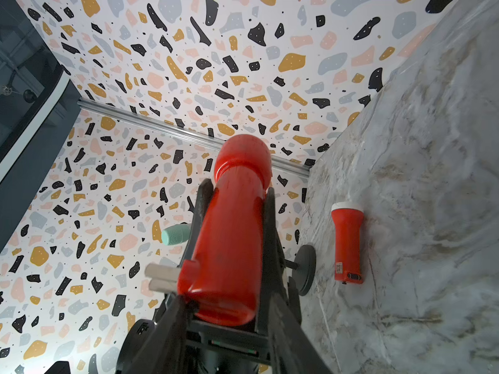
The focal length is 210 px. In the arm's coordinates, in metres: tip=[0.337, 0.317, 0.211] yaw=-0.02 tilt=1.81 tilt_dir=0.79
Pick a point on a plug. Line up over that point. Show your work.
Plug: pixel (161, 276)
Where the gripper would land: (228, 305)
Offset right in the picture ~ -0.001 m
Offset up in the picture ~ 0.004 m
Picture right, in the arm's axes = (cos(yaw), sin(yaw)) = (cos(-0.02), sin(-0.02)) = (1.000, -0.020)
Picture up, in the arm's axes = (-sin(yaw), cos(yaw)) = (0.020, 1.000)
Move = offset right * picture right + offset up * picture up = -0.001 * (1.000, -0.020) + 0.004 * (0.020, 1.000) = (-0.001, 0.004) m
New position = tip + move = (0.337, 0.317) + (-0.001, 0.004) = (0.336, 0.321) m
Distance to move = sqrt((-0.001)**2 + 0.004**2) = 0.004 m
Lined up already (within 0.02 m)? 0.004 < 0.02, so yes
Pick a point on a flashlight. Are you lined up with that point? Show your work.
Flashlight: pixel (230, 226)
Where the gripper would land: (228, 305)
Offset right in the picture ~ 0.032 m
Offset up in the picture ~ 0.002 m
Picture right, in the arm's axes = (cos(yaw), sin(yaw)) = (cos(-0.02), sin(-0.02)) = (1.000, -0.020)
Picture up, in the arm's axes = (-sin(yaw), cos(yaw)) = (0.020, 1.000)
Move = offset right * picture right + offset up * picture up = 0.032 * (1.000, -0.020) + 0.002 * (0.020, 1.000) = (0.032, 0.001) m
New position = tip + move = (0.337, 0.317) + (0.032, 0.001) = (0.369, 0.318) m
Distance to move = sqrt(0.032**2 + 0.001**2) = 0.032 m
Lined up (within 0.02 m)? 0.032 >= 0.02, so no
